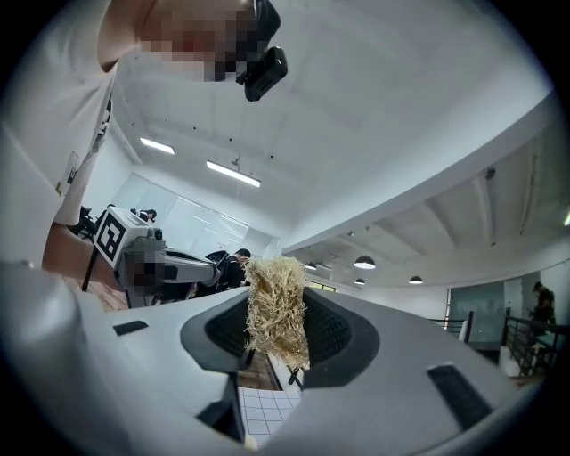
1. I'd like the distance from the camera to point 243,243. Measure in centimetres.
around 354 centimetres
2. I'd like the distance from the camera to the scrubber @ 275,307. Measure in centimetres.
around 8 centimetres
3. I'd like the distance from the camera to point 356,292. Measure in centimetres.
around 644 centimetres
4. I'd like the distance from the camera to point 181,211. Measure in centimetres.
around 315 centimetres
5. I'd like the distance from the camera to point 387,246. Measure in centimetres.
around 433 centimetres
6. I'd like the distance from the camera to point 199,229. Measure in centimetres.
around 318 centimetres
